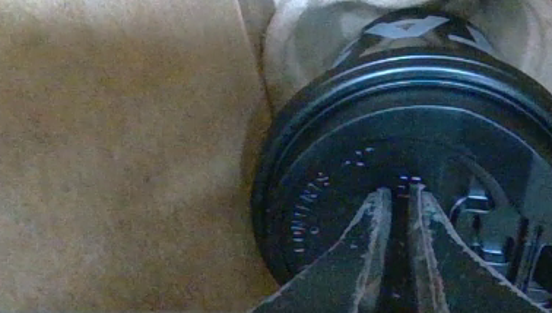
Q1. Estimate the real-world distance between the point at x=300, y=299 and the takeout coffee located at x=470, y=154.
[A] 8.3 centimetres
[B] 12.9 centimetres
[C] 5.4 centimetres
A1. A

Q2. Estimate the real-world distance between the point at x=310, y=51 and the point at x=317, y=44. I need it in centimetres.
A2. 0.4 centimetres

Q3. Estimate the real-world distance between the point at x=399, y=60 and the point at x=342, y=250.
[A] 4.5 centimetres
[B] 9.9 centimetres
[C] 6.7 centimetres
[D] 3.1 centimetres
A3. C

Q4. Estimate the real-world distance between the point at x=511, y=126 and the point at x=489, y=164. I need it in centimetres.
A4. 1.1 centimetres

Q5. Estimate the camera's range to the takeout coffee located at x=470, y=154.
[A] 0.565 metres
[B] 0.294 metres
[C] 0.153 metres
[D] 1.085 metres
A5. C

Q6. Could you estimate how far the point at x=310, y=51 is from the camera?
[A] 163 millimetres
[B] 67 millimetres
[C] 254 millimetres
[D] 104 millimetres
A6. C

